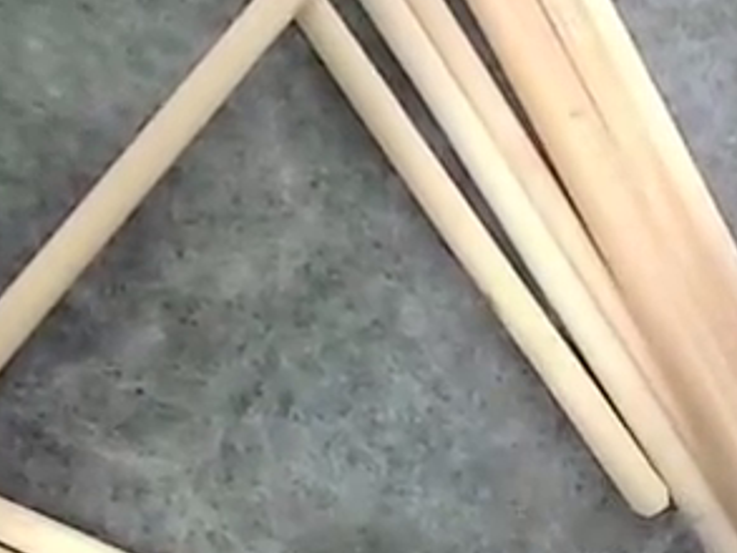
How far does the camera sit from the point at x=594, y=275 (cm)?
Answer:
Around 17.1 centimeters.
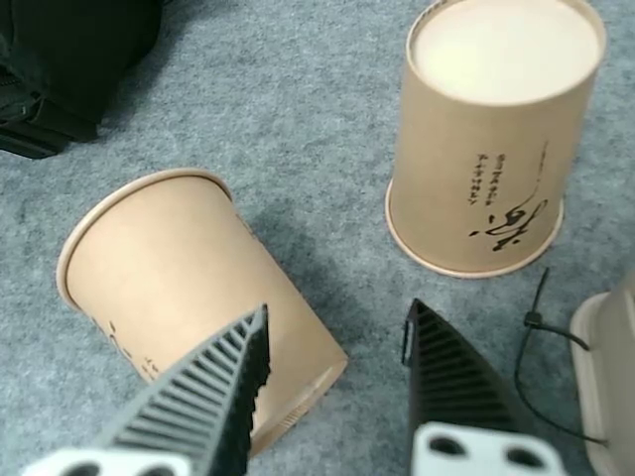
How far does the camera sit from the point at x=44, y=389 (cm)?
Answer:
Around 19.8 centimeters.
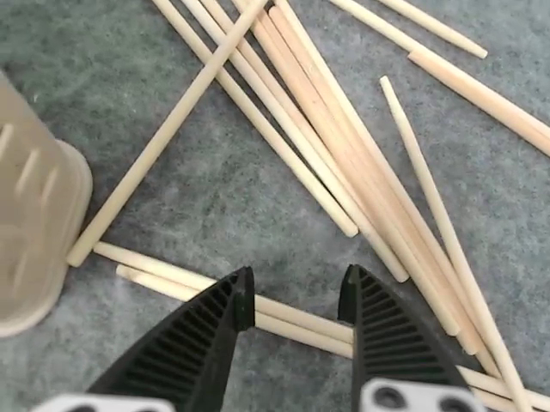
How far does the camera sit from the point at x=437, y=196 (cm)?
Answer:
Around 17.4 centimeters.
